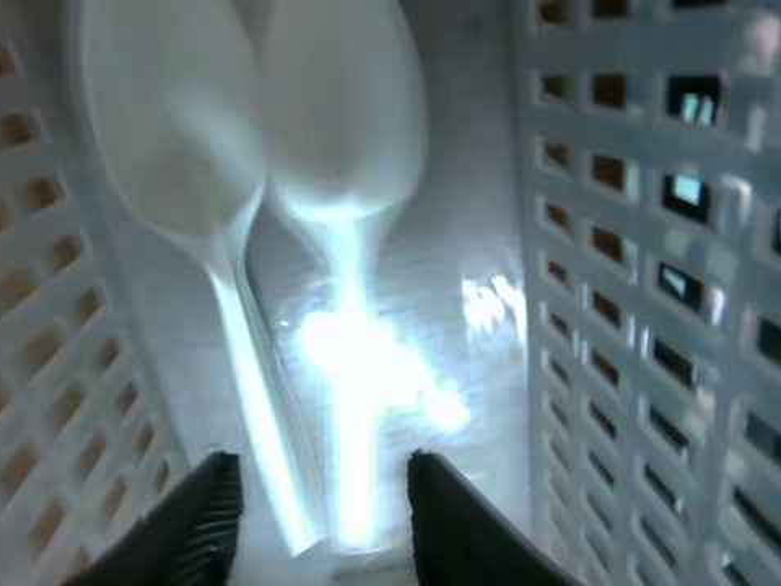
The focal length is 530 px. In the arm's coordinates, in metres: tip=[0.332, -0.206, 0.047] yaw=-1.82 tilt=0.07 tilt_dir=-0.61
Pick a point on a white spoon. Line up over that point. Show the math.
White spoon: at (168, 72)
Where the gripper would land: (309, 342)
Offset right in the image: about -0.031 m
Offset up in the image: about 0.069 m
Image right, in the arm's axes = (cos(yaw), sin(yaw)) = (cos(-1.82), sin(-1.82)) = (-0.247, -0.969)
Image up, in the arm's axes = (-sin(yaw), cos(yaw)) = (0.969, -0.247)
Move = offset right * image right + offset up * image up = -0.031 * (-0.247, -0.969) + 0.069 * (0.969, -0.247) = (0.075, 0.013) m
New position = tip + move = (0.332, -0.206) + (0.075, 0.013) = (0.407, -0.193) m
Distance to move = sqrt(0.075^2 + 0.013^2) = 0.076 m
Lined up before the move (within 0.02 m)? 0.076 >= 0.02, so no
